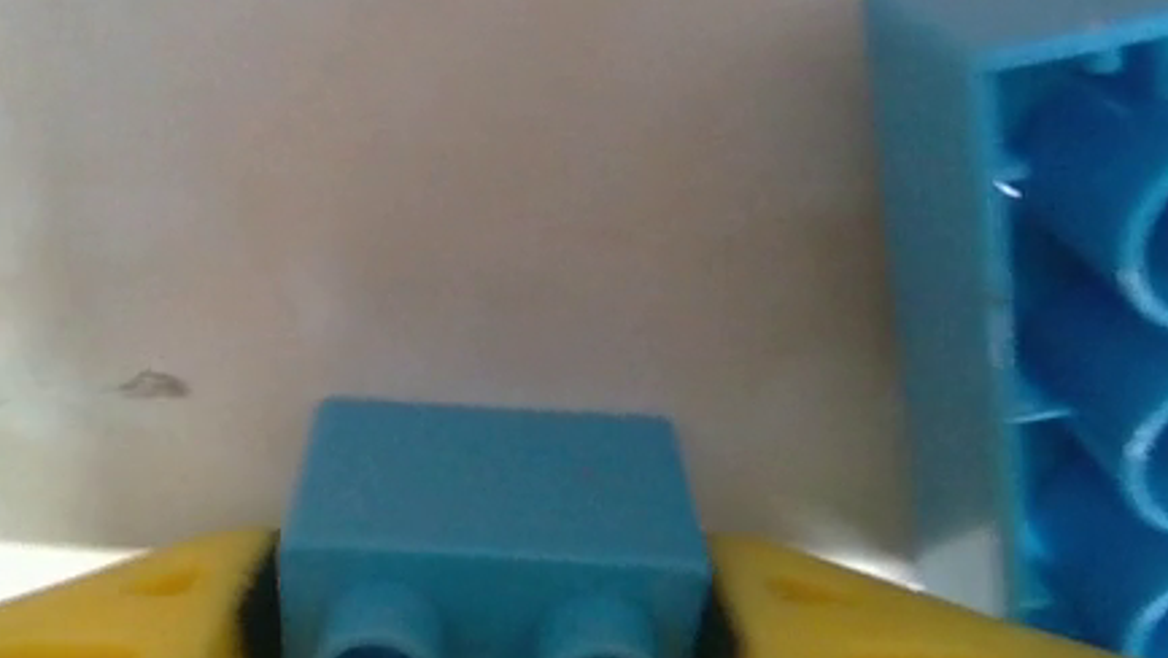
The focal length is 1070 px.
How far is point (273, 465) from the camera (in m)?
0.096
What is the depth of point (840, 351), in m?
0.091
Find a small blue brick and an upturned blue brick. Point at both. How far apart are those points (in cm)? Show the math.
Small blue brick: at (492, 578), depth ≈ 7.6 cm
Upturned blue brick: at (1145, 322), depth ≈ 7.3 cm
Offset across the image ≈ 4.9 cm
Depth offset = 7.6 - 7.3 = 0.3 cm
Distance = sqrt(offset across the image^2 + depth offset^2) = sqrt(4.9^2 + 0.3^2) = 4.9 cm
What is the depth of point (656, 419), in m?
0.093
